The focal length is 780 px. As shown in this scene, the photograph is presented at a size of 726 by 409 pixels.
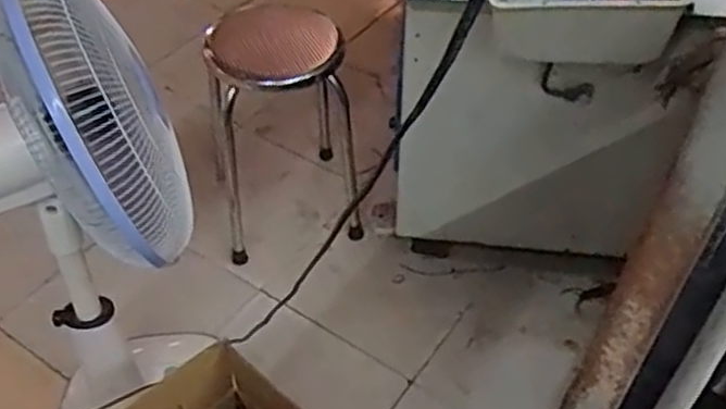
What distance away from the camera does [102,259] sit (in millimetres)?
1623

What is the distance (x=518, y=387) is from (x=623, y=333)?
1260 mm

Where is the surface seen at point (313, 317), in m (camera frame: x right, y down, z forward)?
(-0.110, 0.250, 1.723)

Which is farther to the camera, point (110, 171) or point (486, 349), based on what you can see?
point (486, 349)

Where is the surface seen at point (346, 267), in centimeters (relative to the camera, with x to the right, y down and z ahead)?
(-3.9, 14.6, 181.0)

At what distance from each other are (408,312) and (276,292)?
30.1 cm

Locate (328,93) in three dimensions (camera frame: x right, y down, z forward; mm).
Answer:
(-85, -277, 1938)

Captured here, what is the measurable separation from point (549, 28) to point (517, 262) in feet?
2.42

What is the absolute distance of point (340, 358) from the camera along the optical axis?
5.339 ft

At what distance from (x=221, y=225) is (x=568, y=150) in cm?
85.5

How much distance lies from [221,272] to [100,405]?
0.44 m

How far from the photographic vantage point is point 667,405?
1.551 ft

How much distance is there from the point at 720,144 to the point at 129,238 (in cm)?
75.7

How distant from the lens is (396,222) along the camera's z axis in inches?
69.88

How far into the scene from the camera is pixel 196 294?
1.75 m

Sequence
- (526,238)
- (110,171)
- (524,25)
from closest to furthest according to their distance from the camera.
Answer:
(110,171)
(524,25)
(526,238)

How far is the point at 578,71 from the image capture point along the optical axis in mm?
1307

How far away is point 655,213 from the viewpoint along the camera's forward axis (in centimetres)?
37.7

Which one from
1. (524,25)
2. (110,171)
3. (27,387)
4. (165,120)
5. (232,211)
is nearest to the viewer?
(110,171)

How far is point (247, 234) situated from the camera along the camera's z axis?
1.88 m

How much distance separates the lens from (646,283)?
1.341 ft

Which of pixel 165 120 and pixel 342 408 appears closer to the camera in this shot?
pixel 165 120

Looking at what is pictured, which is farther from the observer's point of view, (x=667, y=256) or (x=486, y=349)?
(x=486, y=349)
